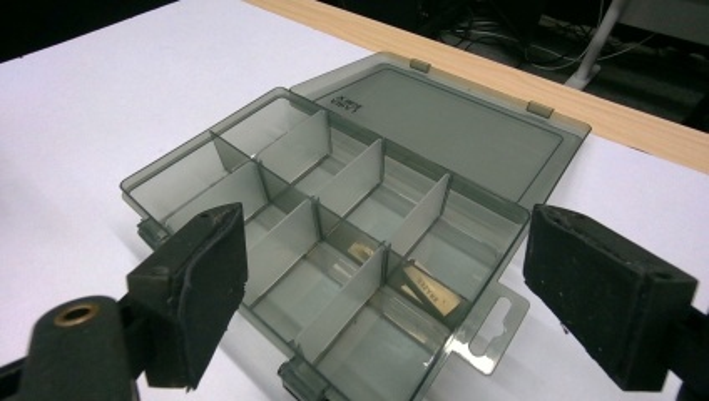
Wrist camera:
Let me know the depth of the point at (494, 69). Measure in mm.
398 millimeters
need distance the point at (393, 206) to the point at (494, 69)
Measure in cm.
24.6 centimeters
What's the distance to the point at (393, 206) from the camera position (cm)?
24.7 centimeters
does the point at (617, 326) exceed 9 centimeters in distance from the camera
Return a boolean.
False
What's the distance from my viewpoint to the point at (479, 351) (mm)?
151 millimeters
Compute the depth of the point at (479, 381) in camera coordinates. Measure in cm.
17.7 centimeters
